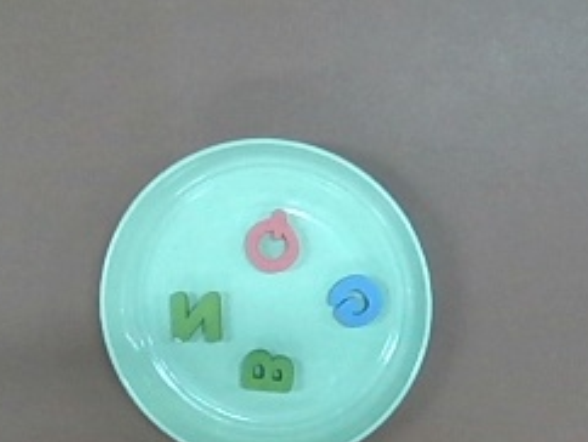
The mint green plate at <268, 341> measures 19.7 centimeters across.
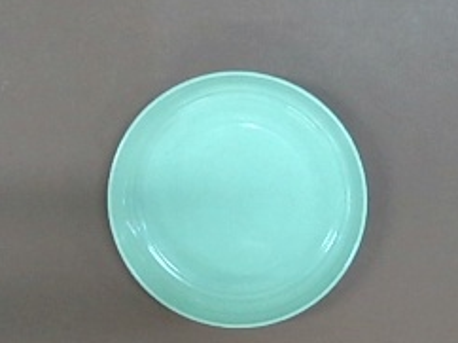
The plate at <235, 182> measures 19.8 centimeters across.
